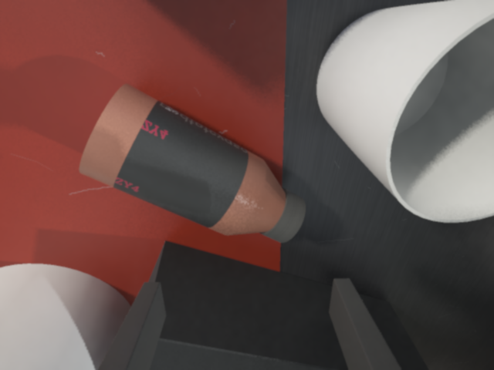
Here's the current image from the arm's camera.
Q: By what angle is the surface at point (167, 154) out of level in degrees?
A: 33 deg.
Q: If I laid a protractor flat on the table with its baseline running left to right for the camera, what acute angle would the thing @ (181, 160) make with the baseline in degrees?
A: 33 deg.
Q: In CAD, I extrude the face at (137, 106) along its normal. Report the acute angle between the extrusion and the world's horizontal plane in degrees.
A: 24 deg.
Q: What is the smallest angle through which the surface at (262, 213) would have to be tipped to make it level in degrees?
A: 31 deg.
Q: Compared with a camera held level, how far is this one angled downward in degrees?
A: 59 deg.
